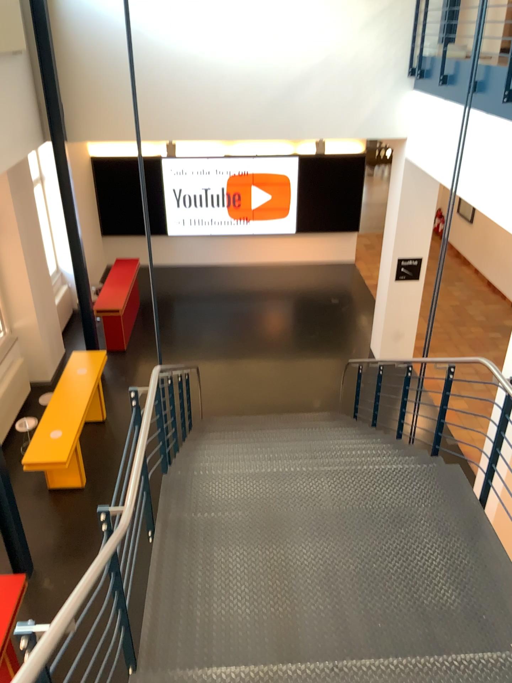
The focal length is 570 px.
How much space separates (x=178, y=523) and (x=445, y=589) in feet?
5.36

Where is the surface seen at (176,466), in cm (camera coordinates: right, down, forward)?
(-62, 105, 448)

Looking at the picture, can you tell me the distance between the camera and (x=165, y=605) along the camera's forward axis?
3109 mm

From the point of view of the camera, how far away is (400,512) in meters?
3.74

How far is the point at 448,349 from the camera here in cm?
453

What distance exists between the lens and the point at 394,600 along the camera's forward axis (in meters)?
3.14

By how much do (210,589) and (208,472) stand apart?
1110mm

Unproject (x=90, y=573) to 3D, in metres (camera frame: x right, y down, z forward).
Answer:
(-0.51, 0.75, 1.77)

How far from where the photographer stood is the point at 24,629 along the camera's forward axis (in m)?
1.60

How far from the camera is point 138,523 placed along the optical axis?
326cm

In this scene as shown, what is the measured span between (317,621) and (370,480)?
120 cm

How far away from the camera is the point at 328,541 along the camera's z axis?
138 inches

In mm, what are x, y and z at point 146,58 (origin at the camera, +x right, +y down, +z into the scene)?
(-802, -2039, 4215)

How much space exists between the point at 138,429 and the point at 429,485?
2.15m

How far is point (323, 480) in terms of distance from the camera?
13.3 ft

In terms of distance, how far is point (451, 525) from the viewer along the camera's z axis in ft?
11.9
